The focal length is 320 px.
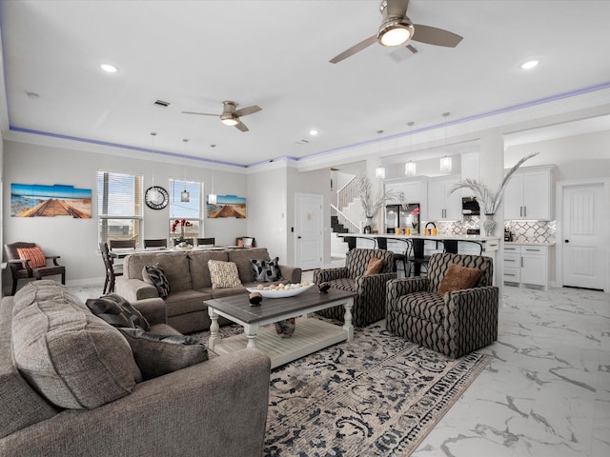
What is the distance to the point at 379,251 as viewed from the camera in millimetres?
4430

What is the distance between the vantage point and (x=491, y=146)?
4949mm

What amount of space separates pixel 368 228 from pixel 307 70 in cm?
337

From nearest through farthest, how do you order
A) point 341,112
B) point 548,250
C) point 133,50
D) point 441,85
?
point 133,50
point 441,85
point 341,112
point 548,250

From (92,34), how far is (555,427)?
4.58m

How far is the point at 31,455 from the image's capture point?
0.92 m

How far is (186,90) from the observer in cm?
408

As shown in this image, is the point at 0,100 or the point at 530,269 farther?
the point at 530,269

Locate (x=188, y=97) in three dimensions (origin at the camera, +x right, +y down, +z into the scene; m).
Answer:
(-1.55, -1.74, 4.29)

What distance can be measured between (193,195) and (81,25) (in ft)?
17.6

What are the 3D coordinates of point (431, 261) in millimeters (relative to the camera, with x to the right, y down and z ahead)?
(1490, 388, 3803)

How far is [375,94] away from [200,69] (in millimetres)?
2174

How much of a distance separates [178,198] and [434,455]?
7269mm

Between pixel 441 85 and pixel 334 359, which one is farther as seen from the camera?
pixel 441 85

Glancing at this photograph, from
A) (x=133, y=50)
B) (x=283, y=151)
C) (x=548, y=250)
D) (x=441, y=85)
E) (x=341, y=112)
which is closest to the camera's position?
(x=133, y=50)

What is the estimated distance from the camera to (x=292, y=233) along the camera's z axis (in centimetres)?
802

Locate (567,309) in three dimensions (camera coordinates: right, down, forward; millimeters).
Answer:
(3643, 1131, 4473)

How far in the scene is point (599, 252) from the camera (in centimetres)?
558

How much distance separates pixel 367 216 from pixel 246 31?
13.6 feet

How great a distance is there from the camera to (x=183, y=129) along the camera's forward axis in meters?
5.65

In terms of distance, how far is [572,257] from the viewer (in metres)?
5.88

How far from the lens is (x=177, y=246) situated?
6.20 meters

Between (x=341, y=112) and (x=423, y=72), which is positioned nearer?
(x=423, y=72)
